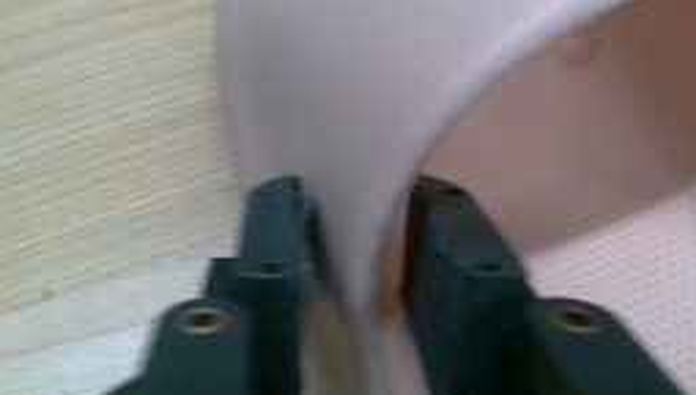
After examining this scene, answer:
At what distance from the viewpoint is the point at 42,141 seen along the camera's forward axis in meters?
0.160

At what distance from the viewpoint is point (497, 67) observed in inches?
3.05

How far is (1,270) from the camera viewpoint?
14.6 centimetres

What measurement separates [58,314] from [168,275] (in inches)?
1.12

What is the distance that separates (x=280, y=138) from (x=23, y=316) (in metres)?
0.084

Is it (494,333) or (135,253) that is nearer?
(494,333)

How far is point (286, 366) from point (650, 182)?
10.4 centimetres

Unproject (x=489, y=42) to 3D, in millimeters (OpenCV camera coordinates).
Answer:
(18, -20, 78)

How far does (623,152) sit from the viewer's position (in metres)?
0.146

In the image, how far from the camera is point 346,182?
3.50 inches

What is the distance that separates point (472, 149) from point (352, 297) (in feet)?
0.246

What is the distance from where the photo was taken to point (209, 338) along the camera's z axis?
0.213 ft

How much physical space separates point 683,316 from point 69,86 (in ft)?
0.539

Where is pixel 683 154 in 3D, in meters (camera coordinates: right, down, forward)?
(0.073, -0.009, 0.136)

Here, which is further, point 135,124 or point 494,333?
point 135,124

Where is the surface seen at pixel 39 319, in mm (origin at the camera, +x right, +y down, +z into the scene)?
(-76, 30, 140)

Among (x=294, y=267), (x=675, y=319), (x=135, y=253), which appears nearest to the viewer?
(x=294, y=267)

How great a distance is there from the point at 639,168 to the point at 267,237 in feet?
0.328

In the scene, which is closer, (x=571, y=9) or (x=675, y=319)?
(x=571, y=9)

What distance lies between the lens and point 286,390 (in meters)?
0.076

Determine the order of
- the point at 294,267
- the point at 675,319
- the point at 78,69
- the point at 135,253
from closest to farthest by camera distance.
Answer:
the point at 294,267
the point at 675,319
the point at 135,253
the point at 78,69

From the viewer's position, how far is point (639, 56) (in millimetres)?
136

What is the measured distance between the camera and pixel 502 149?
152 mm
